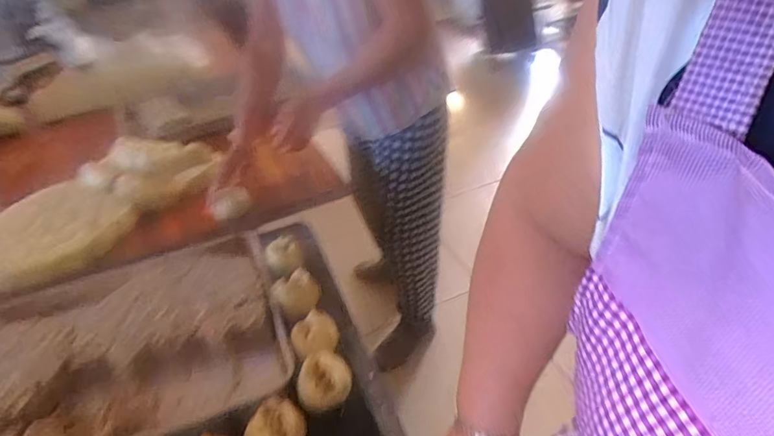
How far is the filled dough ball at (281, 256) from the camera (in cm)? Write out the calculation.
Edges: (267, 266), (300, 245)
Physical size: about 7.4 cm
Apparent size = sqrt((300 - 267)^2 + (266 - 245)^2) = 39 px
Focal length: about 470 px
Distance = focal length * physical size / apparent size = 470 * 7.4 / 39 = 89.2 cm
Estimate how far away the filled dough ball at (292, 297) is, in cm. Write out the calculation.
Edges: (278, 307), (315, 280)
Physical size: about 8.2 cm
Apparent size = sqrt((315 - 278)^2 + (307 - 280)^2) = 46 px
Distance = focal length * physical size / apparent size = 470 * 8.2 / 46 = 83.8 cm
